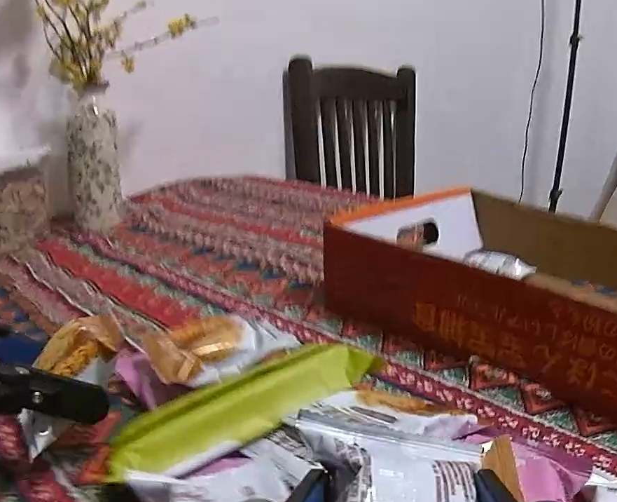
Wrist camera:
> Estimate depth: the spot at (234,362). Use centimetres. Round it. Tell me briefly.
About 26 centimetres.
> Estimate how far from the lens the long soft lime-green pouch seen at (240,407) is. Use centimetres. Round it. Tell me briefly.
Roughly 22 centimetres from the viewpoint.
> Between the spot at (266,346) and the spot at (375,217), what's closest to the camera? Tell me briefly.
The spot at (266,346), it seems.
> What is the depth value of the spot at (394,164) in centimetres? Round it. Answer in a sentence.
Its depth is about 125 centimetres.
